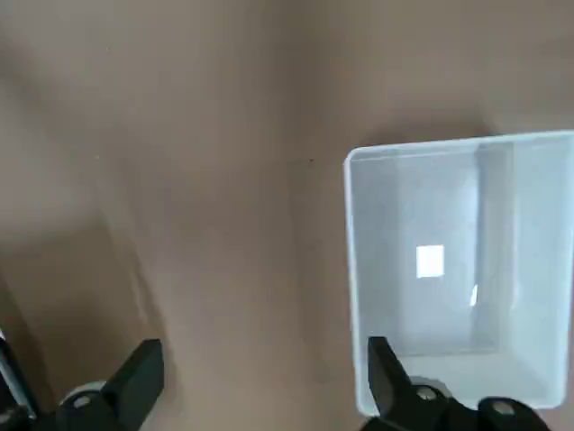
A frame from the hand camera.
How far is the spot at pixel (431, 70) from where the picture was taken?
43.6 centimeters.
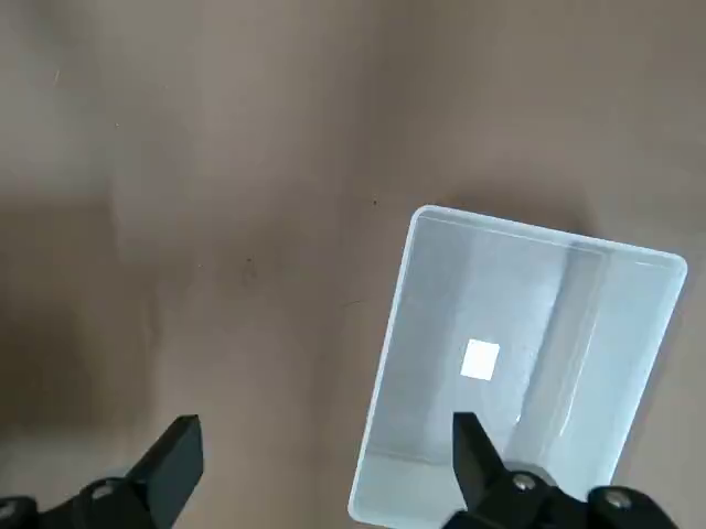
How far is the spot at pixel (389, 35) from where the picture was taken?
42.9 centimeters.
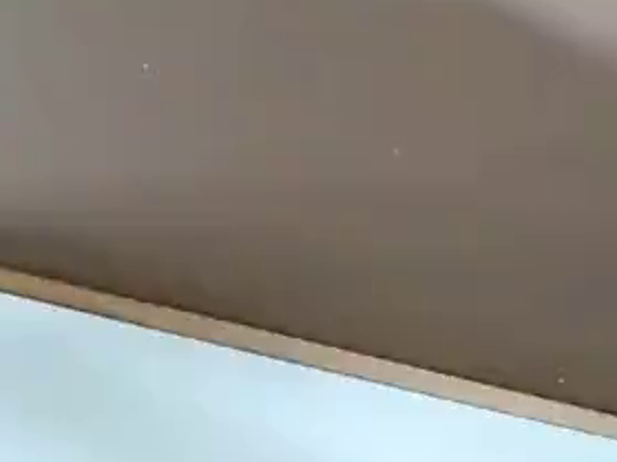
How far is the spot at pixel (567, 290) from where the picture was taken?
25.7 centimeters.
